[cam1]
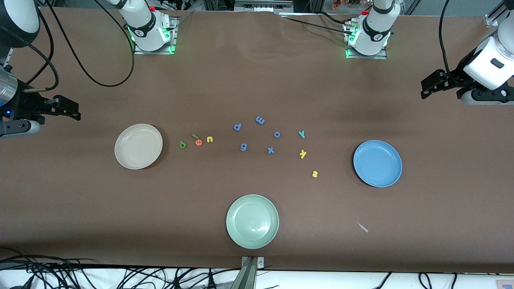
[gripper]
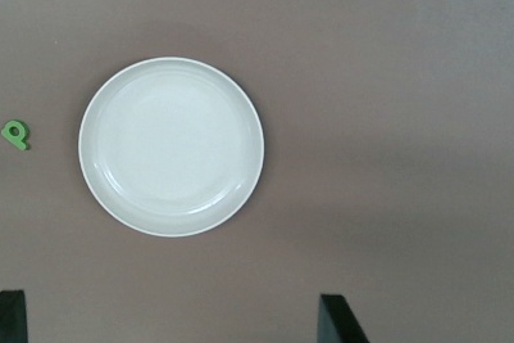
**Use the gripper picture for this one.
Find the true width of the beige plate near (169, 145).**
19.9 cm

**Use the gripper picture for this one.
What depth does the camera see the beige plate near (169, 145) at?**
55.1 cm

